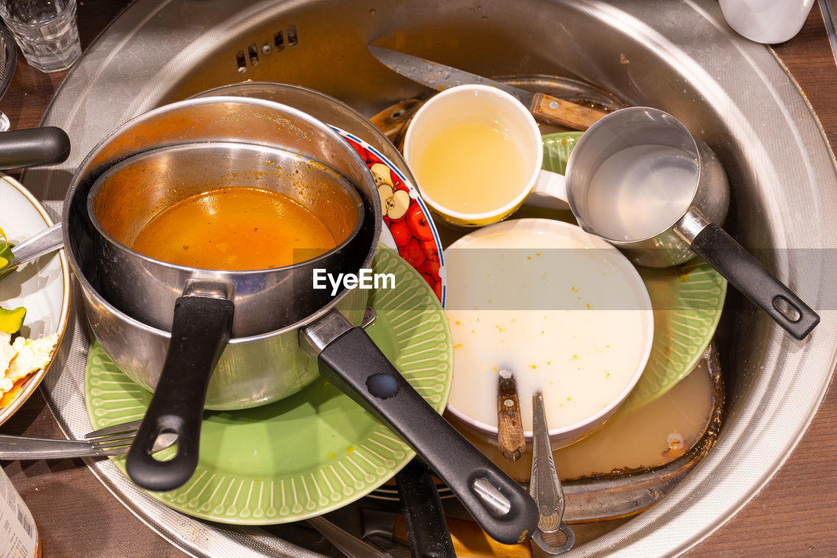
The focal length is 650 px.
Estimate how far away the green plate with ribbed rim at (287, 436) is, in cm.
55.2
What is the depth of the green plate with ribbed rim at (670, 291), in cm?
75.8
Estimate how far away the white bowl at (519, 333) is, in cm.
75.9
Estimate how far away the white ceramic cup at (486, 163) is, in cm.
80.0
